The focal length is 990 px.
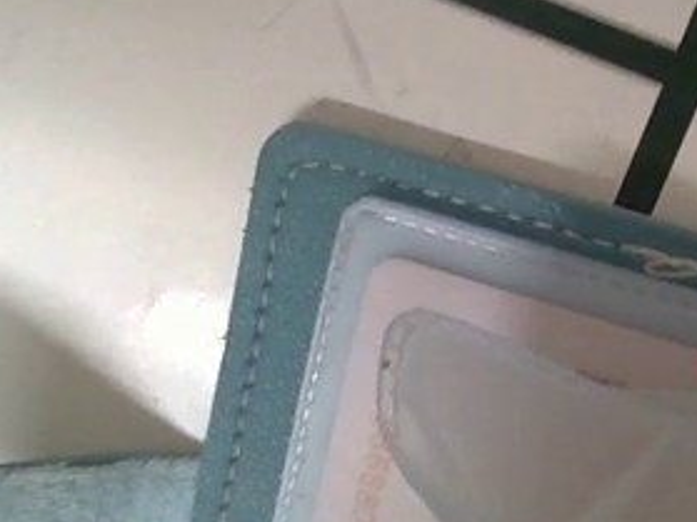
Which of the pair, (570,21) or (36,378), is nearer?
(570,21)

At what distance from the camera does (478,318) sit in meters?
0.10

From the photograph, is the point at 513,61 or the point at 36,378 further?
the point at 36,378

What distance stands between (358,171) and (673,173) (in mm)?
32

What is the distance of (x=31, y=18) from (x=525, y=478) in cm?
7.3

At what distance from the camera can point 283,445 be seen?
0.11 m

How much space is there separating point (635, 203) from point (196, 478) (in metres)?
0.06

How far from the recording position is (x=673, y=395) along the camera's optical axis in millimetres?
95

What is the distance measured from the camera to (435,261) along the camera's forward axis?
0.332ft

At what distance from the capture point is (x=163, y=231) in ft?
0.38

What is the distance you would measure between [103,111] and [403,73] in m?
0.03

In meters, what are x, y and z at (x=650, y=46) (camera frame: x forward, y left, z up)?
(0.093, -0.029, 0.021)

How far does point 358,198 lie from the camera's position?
4.06 inches

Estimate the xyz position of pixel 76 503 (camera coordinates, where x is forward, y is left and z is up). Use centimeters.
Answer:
(11.6, 3.0, -2.8)

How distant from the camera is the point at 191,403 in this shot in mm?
118

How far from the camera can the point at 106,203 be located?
0.12m

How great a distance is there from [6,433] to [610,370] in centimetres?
7.5

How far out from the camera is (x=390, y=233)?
0.10m

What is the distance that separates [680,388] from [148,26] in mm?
67

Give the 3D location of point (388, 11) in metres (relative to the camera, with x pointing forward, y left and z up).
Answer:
(0.102, -0.004, 0.025)
